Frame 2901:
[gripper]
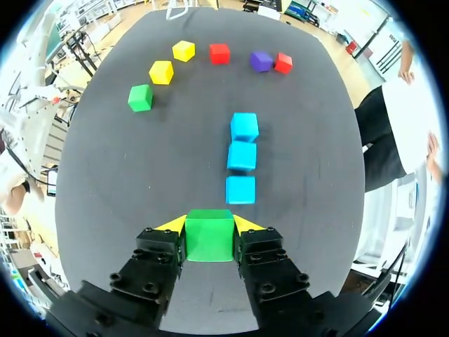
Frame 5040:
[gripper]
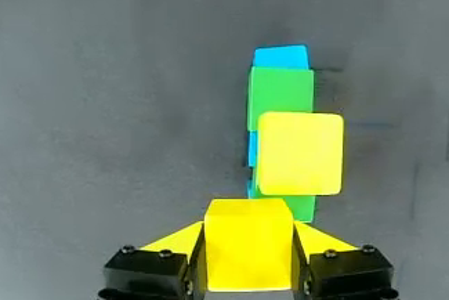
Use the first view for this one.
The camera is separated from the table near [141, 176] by 187 mm.
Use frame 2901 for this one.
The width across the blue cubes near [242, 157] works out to 34 mm.
